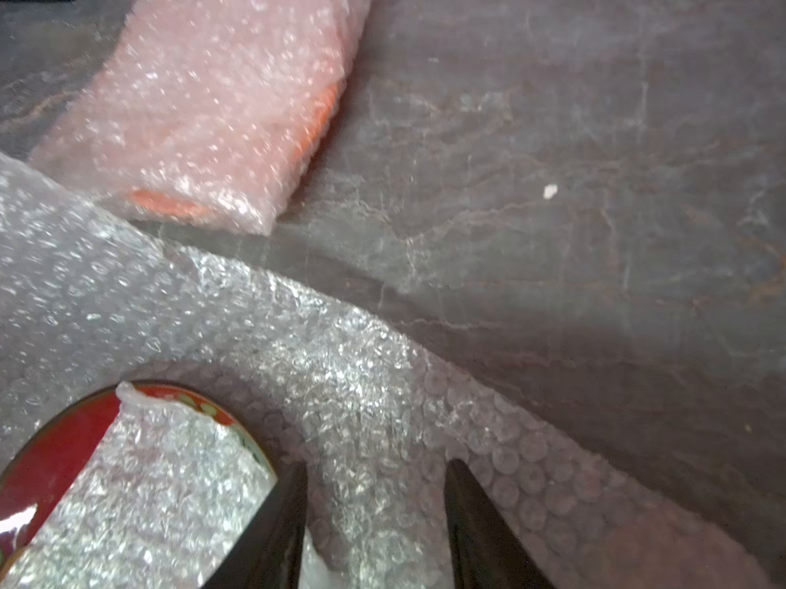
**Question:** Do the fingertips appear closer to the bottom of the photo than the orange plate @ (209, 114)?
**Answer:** Yes.

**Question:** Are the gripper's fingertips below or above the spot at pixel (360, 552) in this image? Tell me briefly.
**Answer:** In the image, the gripper's fingertips are above the spot at pixel (360, 552).

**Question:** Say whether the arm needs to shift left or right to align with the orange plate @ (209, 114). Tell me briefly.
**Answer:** Horizontally, the orange plate @ (209, 114) is offset from the gripper to the left.

